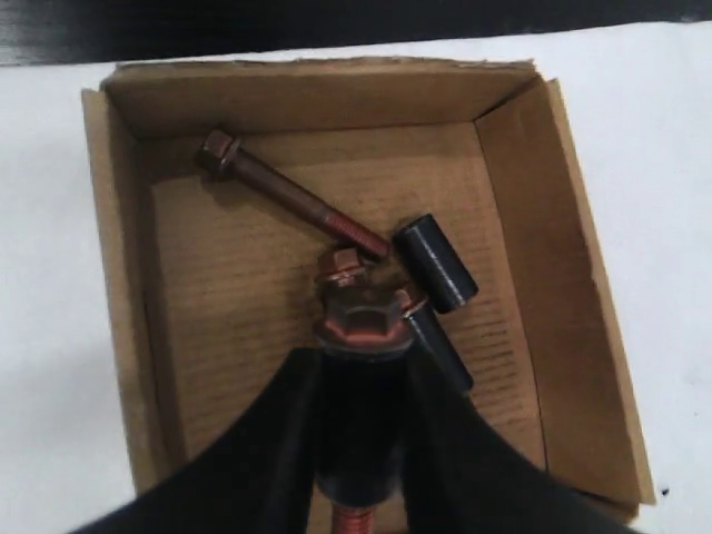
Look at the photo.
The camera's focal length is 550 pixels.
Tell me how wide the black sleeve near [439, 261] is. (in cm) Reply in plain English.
The breadth of the black sleeve near [439, 261] is about 1.7 cm.
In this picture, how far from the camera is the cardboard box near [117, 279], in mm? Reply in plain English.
The estimated depth of the cardboard box near [117, 279] from the camera is 136 mm.
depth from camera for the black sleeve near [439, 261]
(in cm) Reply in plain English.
The black sleeve near [439, 261] is at a depth of 18.8 cm.
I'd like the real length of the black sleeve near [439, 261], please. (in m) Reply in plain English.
The span of the black sleeve near [439, 261] along its longest direction is 0.034 m.
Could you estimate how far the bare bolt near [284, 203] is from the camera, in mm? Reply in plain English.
Seen from the camera, the bare bolt near [284, 203] lies at a depth of 182 mm.
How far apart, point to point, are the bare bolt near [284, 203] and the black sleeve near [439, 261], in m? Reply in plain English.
The actual distance between the bare bolt near [284, 203] and the black sleeve near [439, 261] is close to 0.056 m.
